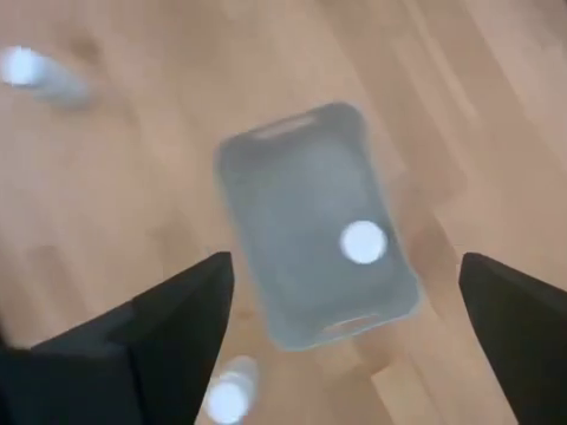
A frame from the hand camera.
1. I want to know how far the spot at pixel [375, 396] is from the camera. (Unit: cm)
Looks like 38.8cm.
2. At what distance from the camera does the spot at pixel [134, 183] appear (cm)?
The camera is 43.6cm from the spot at pixel [134, 183].
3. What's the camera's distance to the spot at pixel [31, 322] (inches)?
Around 17.1in.
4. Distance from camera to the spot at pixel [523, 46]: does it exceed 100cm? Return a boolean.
False
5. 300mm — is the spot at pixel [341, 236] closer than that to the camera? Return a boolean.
False
